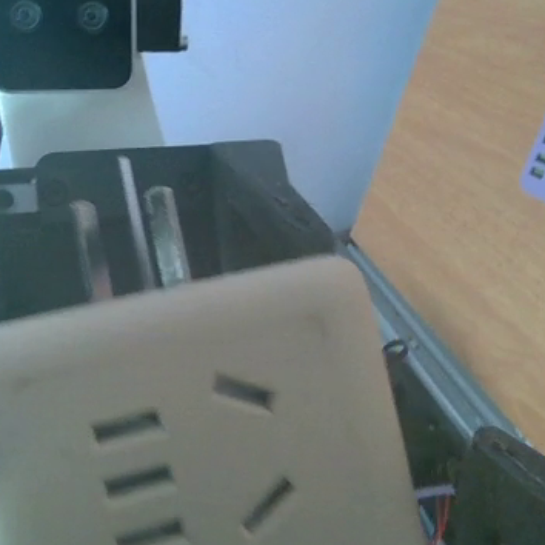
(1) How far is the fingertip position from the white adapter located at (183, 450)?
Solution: 2.7 cm.
